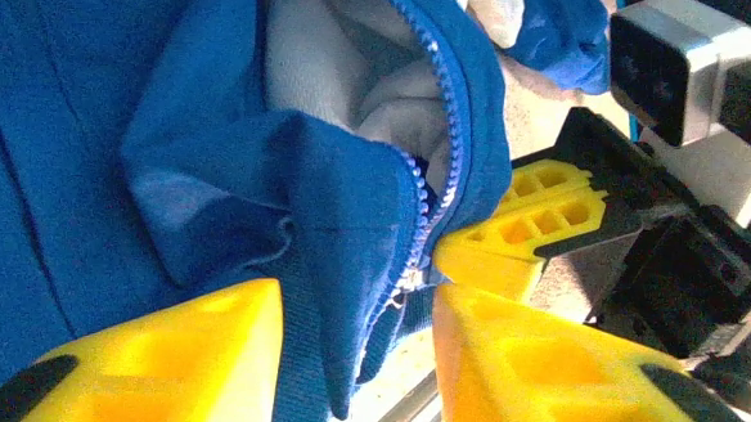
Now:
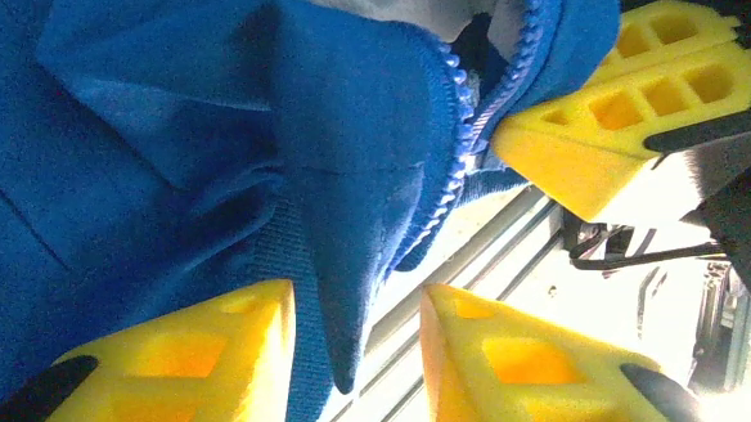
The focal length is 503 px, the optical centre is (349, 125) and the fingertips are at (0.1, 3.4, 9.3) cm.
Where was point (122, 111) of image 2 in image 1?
[160, 207]
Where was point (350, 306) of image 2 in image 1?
[344, 336]
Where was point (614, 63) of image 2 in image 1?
[512, 200]
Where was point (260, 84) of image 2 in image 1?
[278, 179]
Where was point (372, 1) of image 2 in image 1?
[356, 132]
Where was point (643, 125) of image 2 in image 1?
[533, 240]
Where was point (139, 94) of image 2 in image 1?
[180, 191]
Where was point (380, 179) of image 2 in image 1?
[367, 234]
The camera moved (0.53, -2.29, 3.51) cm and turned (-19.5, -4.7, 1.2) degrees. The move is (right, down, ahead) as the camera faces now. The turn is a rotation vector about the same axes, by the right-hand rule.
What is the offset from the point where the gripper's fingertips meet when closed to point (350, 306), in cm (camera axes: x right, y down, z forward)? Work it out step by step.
Match in image 1: (344, 336)
Lens distortion: small
Without the rotation = (344, 336) rotated by (19.5, 4.7, -1.2) degrees = (387, 153)
Disparity in y = 153 − 306 = -153 px
Pixels from centre = 153 − 125 = 28 px
Depth = (focal length × move down − pixels from centre × move ahead) / disparity = (503 × (-2.29) − 28 × 3.51) / (-153) = (-1151.87 − 98.28) / (-153) = -1250.15 / (-153) = 8.2 cm
Right of the camera = (x − centre x) × depth / focal length = (350 − 349) × 8.2 / 503 = 0.0 cm
Down from the camera = (y − centre y) × depth / focal length = (306 − 125) × 8.2 / 503 = 3.0 cm
Offset = (right, down, depth) − fingertips = (0.0, 3.0, 8.2) − (0.1, 3.4, 9.3) = (-0.1, -0.4, -1.1) cm
Would the fingertips close on that exact spot? yes
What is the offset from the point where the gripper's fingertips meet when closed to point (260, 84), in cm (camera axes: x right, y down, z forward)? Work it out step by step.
Match in image 1: (278, 179)
Lens distortion: small
Without the rotation = (278, 179) rotated by (19.5, 4.7, -1.2) degrees = (318, 7)
Disparity in y = 7 − 84 = -77 px
Pixels from centre = 7 − 125 = -118 px
Depth = (focal length × move down − pixels from centre × move ahead) / disparity = (503 × (-2.29) − (-118) × 3.51) / (-77) = (-1151.87 − (-414.18)) / (-77) = -737.69 / (-77) = 9.6 cm
Right of the camera = (x − centre x) × depth / focal length = (260 − 349) × 9.6 / 503 = -1.7 cm
Down from the camera = (y − centre y) × depth / focal length = (84 − 125) × 9.6 / 503 = -0.8 cm
Offset = (right, down, depth) − fingertips = (-1.7, -0.8, 9.6) − (0.1, 3.4, 9.3) = (-1.8, -4.2, 0.3) cm
Would the fingertips close on that exact spot? no
